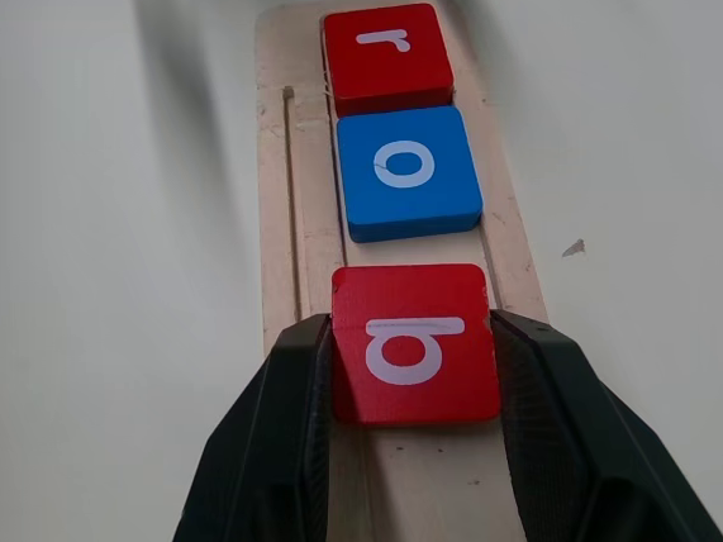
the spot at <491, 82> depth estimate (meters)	0.14
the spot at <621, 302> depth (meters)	0.12
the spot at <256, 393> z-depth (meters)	0.07
